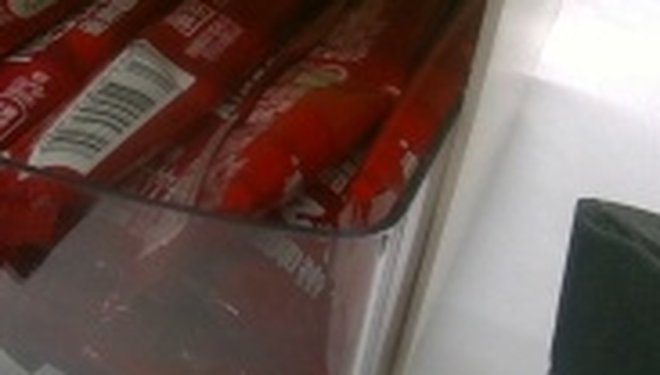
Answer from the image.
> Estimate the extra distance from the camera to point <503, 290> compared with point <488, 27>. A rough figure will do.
10 centimetres
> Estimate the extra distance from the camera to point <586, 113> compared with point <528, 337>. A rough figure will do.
7 centimetres
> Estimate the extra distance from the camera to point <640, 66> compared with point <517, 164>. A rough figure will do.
4 centimetres
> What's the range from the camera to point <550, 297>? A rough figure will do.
19 centimetres
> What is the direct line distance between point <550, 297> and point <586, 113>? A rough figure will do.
8 centimetres
